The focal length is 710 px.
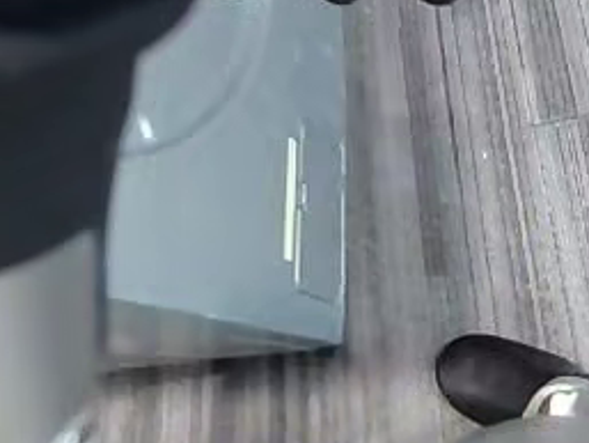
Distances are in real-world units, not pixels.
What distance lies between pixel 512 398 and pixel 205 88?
303 mm

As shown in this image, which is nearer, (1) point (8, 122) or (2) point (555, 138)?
(1) point (8, 122)

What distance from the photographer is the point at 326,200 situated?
0.596 meters

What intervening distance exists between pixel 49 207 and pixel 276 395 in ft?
1.934

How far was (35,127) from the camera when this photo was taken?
6.8 cm

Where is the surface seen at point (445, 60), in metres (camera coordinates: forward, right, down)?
(0.644, 0.139, -0.149)

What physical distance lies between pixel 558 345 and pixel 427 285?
0.385ft

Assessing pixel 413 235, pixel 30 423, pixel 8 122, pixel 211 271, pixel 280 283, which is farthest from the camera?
pixel 413 235

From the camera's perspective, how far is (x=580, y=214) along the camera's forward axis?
0.550 meters

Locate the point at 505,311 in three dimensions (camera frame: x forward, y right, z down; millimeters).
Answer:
(563, 168, 72)

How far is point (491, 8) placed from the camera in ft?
2.078

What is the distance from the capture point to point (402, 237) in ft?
2.037

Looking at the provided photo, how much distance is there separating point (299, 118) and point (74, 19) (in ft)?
1.689

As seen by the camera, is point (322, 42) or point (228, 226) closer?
point (228, 226)

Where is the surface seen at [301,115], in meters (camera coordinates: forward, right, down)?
(0.574, 0.006, -0.084)

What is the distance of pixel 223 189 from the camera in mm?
447

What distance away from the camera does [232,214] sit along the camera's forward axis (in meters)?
0.451

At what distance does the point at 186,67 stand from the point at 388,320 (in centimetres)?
28.4

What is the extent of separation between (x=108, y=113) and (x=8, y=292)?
2.0 cm

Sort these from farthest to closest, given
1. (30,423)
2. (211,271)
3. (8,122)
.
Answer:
(211,271) > (30,423) > (8,122)

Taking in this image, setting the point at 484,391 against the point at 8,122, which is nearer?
the point at 8,122

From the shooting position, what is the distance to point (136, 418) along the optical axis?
709 millimetres

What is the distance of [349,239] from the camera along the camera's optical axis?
64.7 cm
